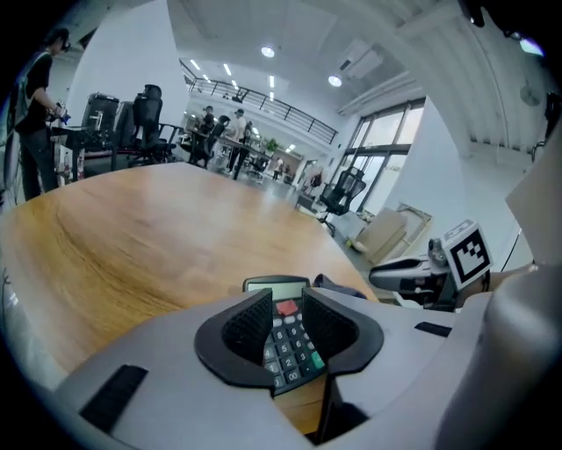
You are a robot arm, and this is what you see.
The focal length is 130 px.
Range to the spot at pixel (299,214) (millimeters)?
Roughly 784 mm from the viewpoint.
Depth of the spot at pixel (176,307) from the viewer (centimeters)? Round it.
13 cm from the camera.
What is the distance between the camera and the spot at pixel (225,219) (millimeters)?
Depth: 382 mm.
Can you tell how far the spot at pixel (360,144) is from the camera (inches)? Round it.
Close to 169 in.
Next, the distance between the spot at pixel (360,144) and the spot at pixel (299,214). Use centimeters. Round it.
That's roughly 543 cm.
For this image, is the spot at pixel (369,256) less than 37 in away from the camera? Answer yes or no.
no
